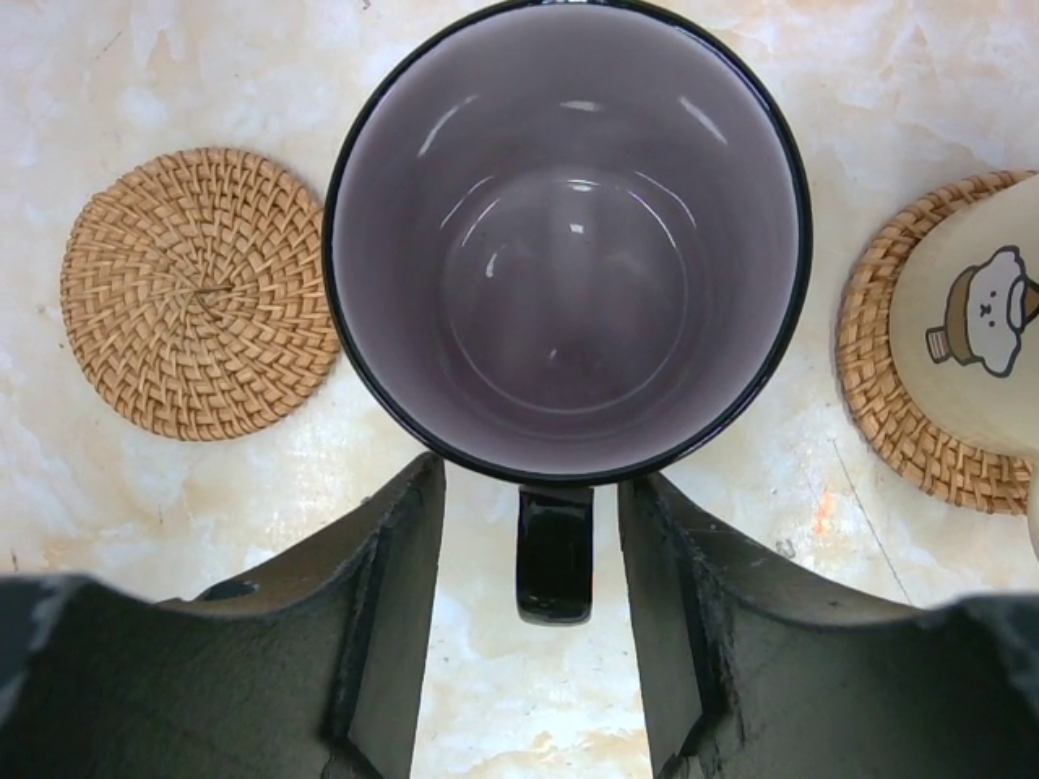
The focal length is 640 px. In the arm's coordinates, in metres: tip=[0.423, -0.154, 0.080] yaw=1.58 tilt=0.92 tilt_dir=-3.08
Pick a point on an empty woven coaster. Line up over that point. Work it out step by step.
Empty woven coaster: pixel (200, 292)
Going straight down, the gripper lands at: (531, 472)
Gap right in the picture ≈ -0.114 m
Gap up in the picture ≈ 0.054 m
Picture right, in the arm's axes = (cos(yaw), sin(yaw)) = (cos(1.58), sin(1.58)) = (-0.009, 1.000)
Picture up, in the arm's axes = (-sin(yaw), cos(yaw)) = (-1.000, -0.009)
Move = gap right · picture right + gap up · picture up = -0.114 · (-0.009, 1.000) + 0.054 · (-1.000, -0.009) = (-0.053, -0.114) m
Goal = tip + move = (0.423, -0.154) + (-0.053, -0.114) = (0.370, -0.268) m
Length of the move = √((-0.053)² + (-0.114)²) = 0.126 m
Lined up already (within 0.02 m)? 0.126 ≥ 0.02, so no
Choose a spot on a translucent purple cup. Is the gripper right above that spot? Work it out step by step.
Translucent purple cup: pixel (569, 244)
Going straight down, the gripper lands at: (531, 472)
Gap right in the picture ≈ 0.009 m
Gap up in the picture ≈ 0.057 m
Picture right, in the arm's axes = (cos(yaw), sin(yaw)) = (cos(1.58), sin(1.58)) = (-0.009, 1.000)
Picture up, in the arm's axes = (-sin(yaw), cos(yaw)) = (-1.000, -0.009)
Move = gap right · picture right + gap up · picture up = 0.009 · (-0.009, 1.000) + 0.057 · (-1.000, -0.009) = (-0.057, 0.008) m
Goal = tip + move = (0.423, -0.154) + (-0.057, 0.008) = (0.366, -0.146) m
Length of the move = √((-0.057)² + 0.008²) = 0.058 m
Lined up (within 0.02 m)? 0.058 ≥ 0.02, so no
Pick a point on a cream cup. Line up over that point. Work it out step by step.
Cream cup: pixel (982, 333)
Going straight down, the gripper lands at: (531, 472)
Gap right in the picture ≈ 0.107 m
Gap up in the picture ≈ 0.033 m
Picture right, in the arm's axes = (cos(yaw), sin(yaw)) = (cos(1.58), sin(1.58)) = (-0.009, 1.000)
Picture up, in the arm's axes = (-sin(yaw), cos(yaw)) = (-1.000, -0.009)
Move = gap right · picture right + gap up · picture up = 0.107 · (-0.009, 1.000) + 0.033 · (-1.000, -0.009) = (-0.034, 0.107) m
Goal = tip + move = (0.423, -0.154) + (-0.034, 0.107) = (0.389, -0.047) m
Length of the move = √((-0.034)² + 0.107²) = 0.112 m
Lined up already (within 0.02 m)? 0.112 ≥ 0.02, so no
